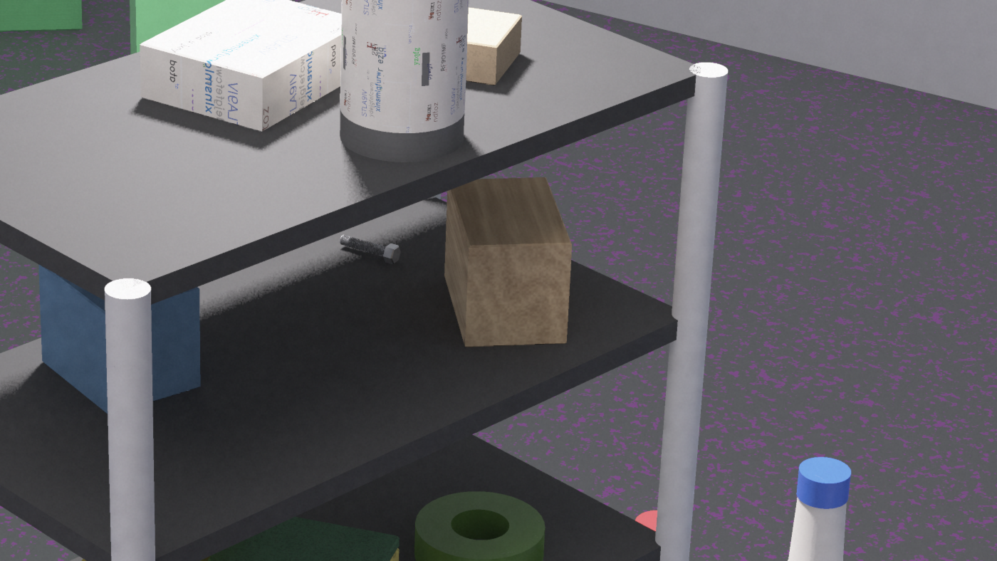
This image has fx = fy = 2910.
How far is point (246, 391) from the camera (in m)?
1.460
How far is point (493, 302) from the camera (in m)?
1.501
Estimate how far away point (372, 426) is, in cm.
143.3
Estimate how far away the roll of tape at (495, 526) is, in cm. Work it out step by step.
Actual size ≈ 7.0 cm
Edges: (415, 526), (544, 526)
Size in pixels = 544 − 415 = 129 px
Depth = focal length × actual size ÷ size in pixels = 2910 × 7.0 ÷ 129 = 157.9 cm
